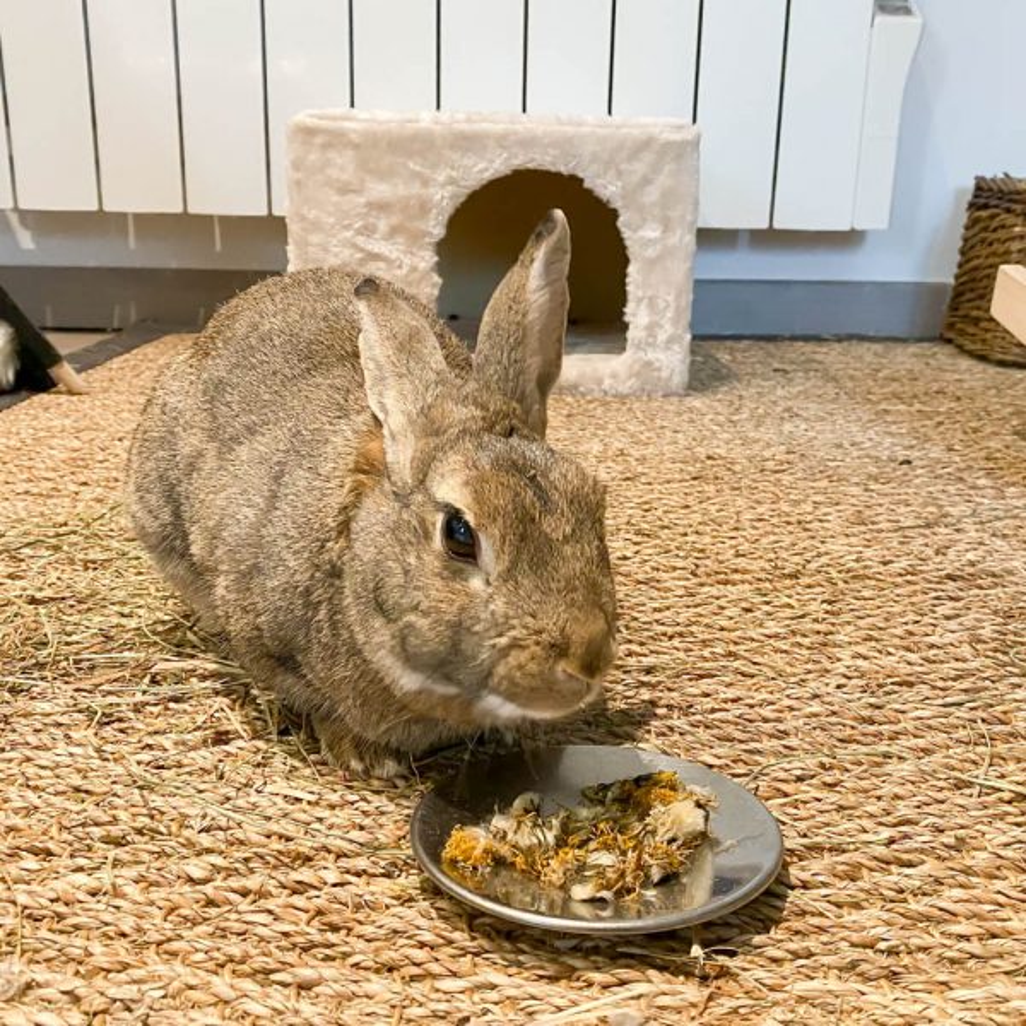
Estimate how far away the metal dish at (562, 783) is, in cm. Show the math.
Edges: (409, 839), (782, 839)
True size ≈ 12.8 cm
Size in the image = 782 - 409 = 373 px
Focal length ≈ 1340 px
Depth = focal length × true size / size in the image = 1340 × 12.8 / 373 = 46.0 cm
